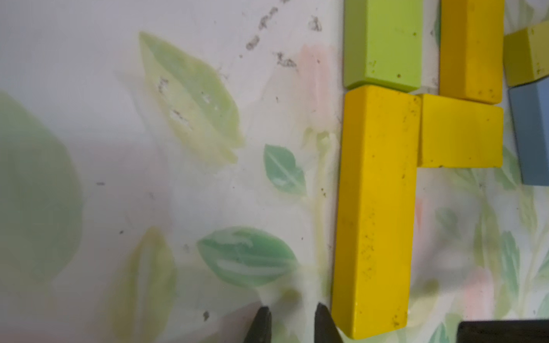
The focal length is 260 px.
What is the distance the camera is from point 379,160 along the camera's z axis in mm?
96

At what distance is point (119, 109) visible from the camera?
8.0cm

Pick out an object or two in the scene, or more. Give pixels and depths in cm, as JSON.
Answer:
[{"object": "long yellow painted rectangular block", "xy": [373, 212], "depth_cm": 9.6}, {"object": "darker yellow block", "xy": [472, 32], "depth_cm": 11.6}, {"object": "short yellow block", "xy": [462, 132], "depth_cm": 11.4}, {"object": "light green block", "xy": [383, 20], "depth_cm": 9.7}]

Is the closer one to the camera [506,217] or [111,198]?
[111,198]

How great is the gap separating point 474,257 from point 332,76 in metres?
0.130

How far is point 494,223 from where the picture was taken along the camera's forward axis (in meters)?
0.147

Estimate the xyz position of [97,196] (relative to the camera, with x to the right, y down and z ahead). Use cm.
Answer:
(-5.0, 0.7, 7.9)

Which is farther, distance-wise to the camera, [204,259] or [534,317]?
[534,317]

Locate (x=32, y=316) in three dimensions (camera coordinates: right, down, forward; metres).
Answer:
(-0.064, 0.036, 0.074)

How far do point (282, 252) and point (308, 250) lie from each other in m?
0.012

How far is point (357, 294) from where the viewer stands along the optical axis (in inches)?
3.68

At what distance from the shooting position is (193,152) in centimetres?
8.7

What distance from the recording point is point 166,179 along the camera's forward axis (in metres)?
0.085

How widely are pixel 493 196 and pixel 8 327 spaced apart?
21.6cm

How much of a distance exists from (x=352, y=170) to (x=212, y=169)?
0.170 ft

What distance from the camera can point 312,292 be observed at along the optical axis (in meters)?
0.103

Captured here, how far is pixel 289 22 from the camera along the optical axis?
0.099 meters
